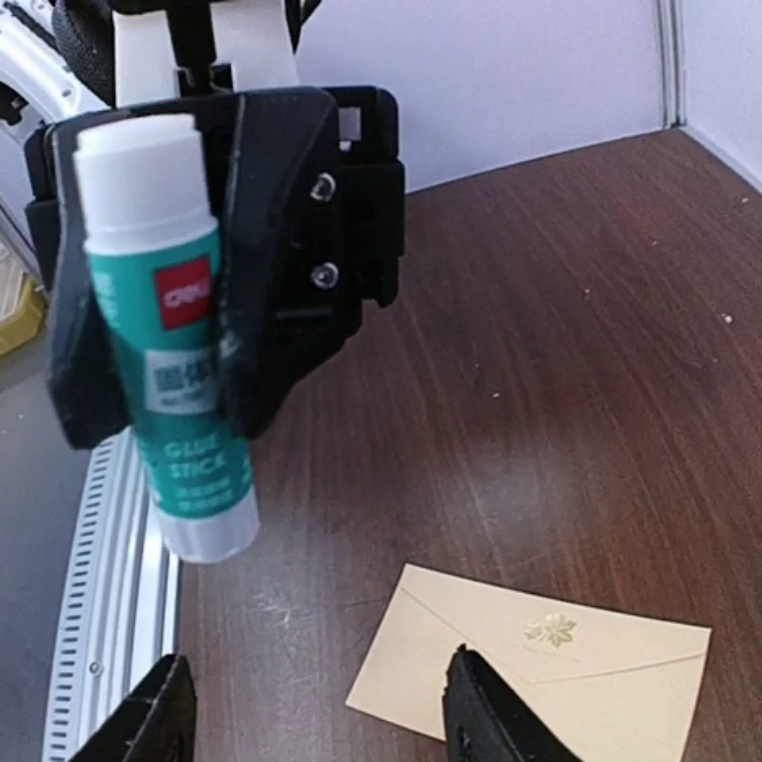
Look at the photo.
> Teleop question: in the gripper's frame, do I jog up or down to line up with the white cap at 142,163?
up
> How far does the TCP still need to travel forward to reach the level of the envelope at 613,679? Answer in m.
0.116 m
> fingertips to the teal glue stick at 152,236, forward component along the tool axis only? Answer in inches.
0.3 in
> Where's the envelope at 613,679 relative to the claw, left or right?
right
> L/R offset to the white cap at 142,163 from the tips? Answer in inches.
left 0.9 in
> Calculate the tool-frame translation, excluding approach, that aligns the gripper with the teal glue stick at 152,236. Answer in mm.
left 22 mm / up 78 mm
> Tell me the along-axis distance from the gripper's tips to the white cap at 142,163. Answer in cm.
0.7 cm
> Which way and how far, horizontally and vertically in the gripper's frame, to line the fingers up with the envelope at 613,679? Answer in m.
right 0.184 m / down 0.188 m
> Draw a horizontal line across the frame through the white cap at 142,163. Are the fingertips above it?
no
